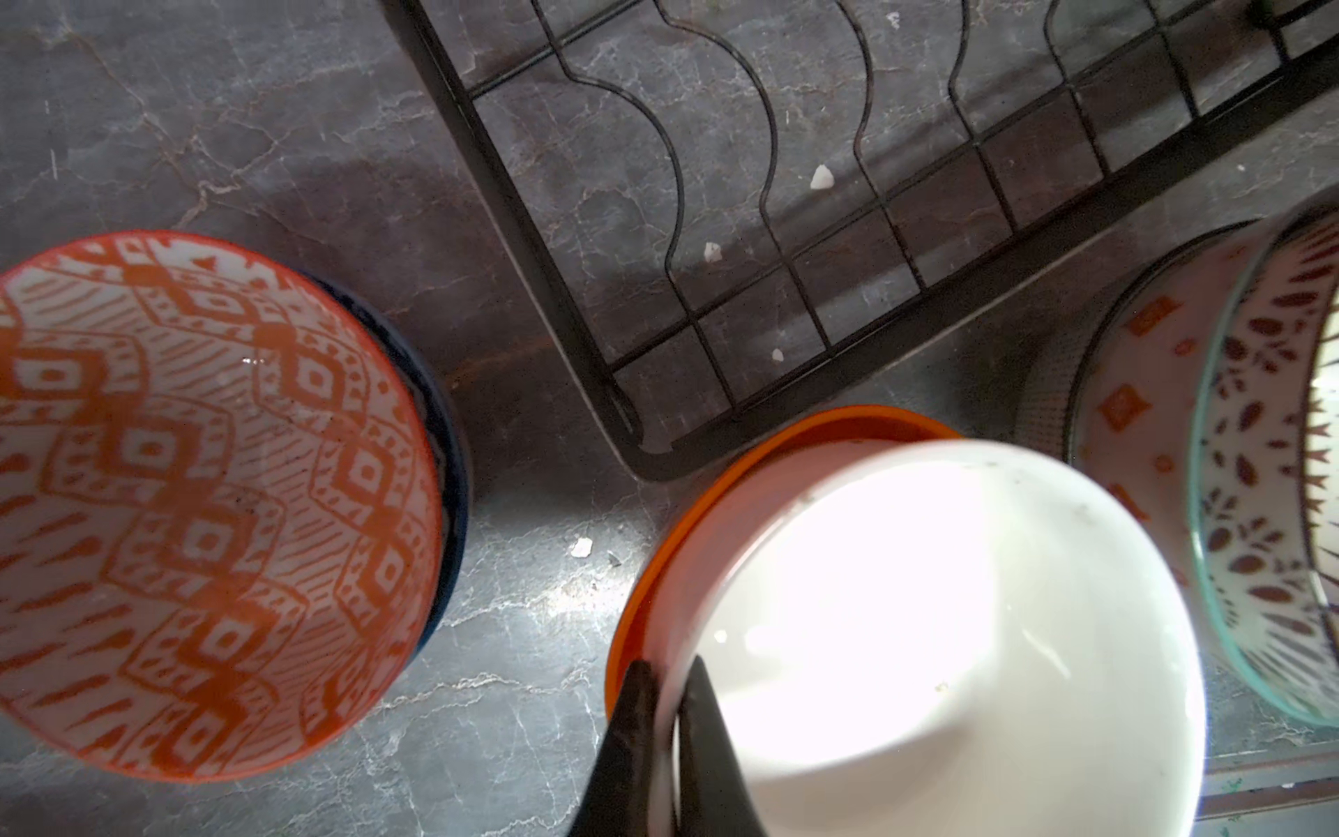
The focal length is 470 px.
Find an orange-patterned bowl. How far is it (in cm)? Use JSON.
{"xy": [196, 500], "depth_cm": 14.3}
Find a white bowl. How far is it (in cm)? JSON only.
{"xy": [942, 639], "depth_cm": 12.5}
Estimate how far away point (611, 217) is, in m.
0.173
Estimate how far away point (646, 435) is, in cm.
17.9
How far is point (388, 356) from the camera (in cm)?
10.8
